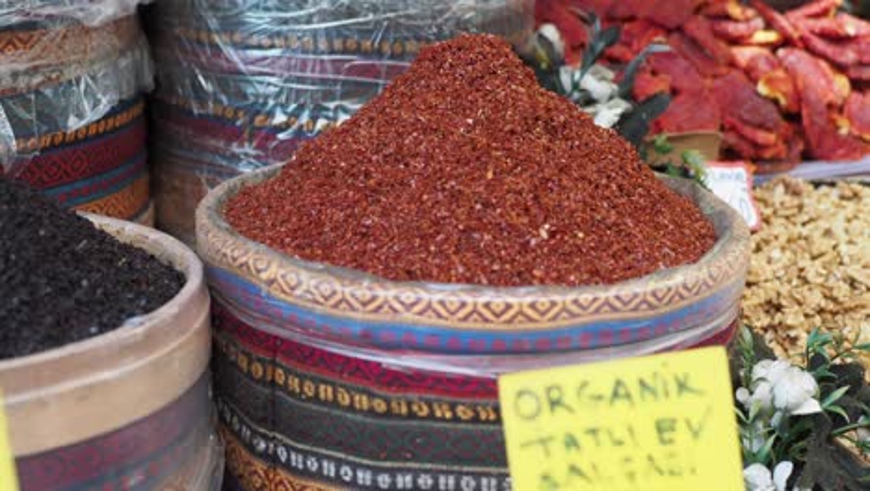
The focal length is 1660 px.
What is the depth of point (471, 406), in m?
1.196
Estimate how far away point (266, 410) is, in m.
1.269
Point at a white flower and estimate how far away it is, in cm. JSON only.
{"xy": [783, 389], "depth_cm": 135.5}
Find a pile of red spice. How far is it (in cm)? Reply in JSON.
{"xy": [474, 185], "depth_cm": 125.6}
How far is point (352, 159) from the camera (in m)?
1.313
